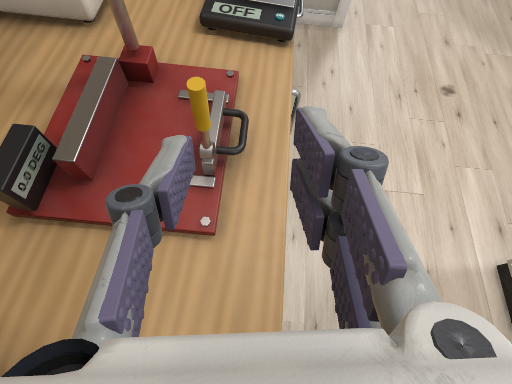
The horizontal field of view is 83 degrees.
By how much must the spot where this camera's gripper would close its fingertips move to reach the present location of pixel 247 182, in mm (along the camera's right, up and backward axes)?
(-6, 2, -252)

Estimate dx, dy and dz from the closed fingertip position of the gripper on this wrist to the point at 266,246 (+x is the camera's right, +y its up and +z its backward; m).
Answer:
(0.018, -0.075, -0.217)

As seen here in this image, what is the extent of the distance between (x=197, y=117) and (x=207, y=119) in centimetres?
1.0

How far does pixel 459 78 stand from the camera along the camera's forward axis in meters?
1.77

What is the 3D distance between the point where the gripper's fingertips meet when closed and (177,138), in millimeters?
33

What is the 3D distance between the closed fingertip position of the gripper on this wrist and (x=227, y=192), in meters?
0.25

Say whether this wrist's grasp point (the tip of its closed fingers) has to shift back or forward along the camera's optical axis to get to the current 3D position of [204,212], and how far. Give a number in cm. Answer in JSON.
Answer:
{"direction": "forward", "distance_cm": 21.6}

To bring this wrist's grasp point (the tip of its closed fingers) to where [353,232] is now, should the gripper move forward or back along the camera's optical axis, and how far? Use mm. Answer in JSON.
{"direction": "back", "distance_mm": 51}

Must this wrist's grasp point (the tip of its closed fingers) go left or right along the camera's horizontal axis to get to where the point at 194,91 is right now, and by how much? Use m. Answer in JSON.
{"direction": "left", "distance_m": 0.046}

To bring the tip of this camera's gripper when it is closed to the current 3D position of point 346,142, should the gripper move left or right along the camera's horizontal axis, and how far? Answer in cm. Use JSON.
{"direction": "right", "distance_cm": 3.7}

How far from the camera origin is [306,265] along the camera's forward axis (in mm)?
1238

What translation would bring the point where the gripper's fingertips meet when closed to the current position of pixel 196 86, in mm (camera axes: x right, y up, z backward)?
(-44, 78, -113)

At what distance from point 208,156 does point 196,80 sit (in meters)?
0.10

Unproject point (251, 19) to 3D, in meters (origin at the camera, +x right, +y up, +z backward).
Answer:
(-0.007, 0.281, -0.475)

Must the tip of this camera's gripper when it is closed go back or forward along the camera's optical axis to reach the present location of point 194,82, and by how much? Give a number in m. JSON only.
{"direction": "forward", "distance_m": 0.115}

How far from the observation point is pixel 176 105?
41.1cm

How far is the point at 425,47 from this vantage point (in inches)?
73.88

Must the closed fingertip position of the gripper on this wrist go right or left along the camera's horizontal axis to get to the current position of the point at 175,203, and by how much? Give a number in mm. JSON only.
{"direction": "left", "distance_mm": 25}

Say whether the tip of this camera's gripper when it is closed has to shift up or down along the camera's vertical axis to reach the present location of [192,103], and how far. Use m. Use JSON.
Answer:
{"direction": "up", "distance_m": 0.068}
